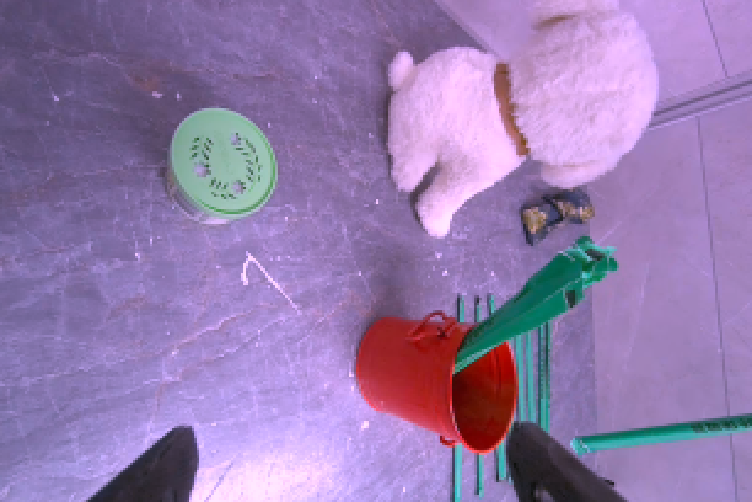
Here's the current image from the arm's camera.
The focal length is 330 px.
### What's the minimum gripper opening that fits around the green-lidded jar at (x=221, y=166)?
The span of the green-lidded jar at (x=221, y=166) from edge to edge is 6.8 centimetres.

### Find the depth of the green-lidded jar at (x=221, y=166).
The depth of the green-lidded jar at (x=221, y=166) is 21.3 centimetres.

